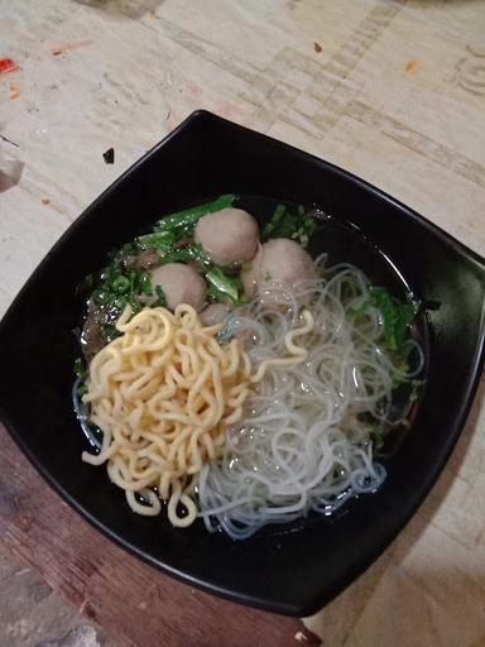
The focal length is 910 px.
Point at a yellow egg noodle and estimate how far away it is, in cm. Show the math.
Position in the image: (171, 403)
Opposite edges: (128, 502), (216, 325)
Size in pixels = √((216 - 128)² + (502 - 325)²) = 198 px
Real size ≈ 7.5 cm
Depth = focal length × real size / size in pixels = 910 × 7.5 / 198 = 34.5 cm
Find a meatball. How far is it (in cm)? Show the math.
Position in the image: (278, 266)
Opposite edges: (241, 278), (310, 255)
Size in pixels = √((310 - 241)² + (278 - 255)²) = 73 px
Real size ≈ 2.9 cm
Depth = focal length × real size / size in pixels = 910 × 2.9 / 73 = 36.2 cm
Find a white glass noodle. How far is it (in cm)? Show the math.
Position in the image: (305, 407)
Opposite edges: (241, 538), (355, 268)
Size in pixels = √((355 - 241)² + (538 - 268)²) = 293 px
Real size ≈ 11.5 cm
Depth = focal length × real size / size in pixels = 910 × 11.5 / 293 = 35.7 cm
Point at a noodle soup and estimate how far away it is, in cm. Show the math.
Position in the image: (248, 365)
Opposite edges: (81, 421), (417, 310)
Size in pixels = √((417 - 81)² + (421 - 310)²) = 354 px
Real size ≈ 14.0 cm
Depth = focal length × real size / size in pixels = 910 × 14.0 / 354 = 36.0 cm
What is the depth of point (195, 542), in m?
0.34
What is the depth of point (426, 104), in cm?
43.3
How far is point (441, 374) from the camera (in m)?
0.35
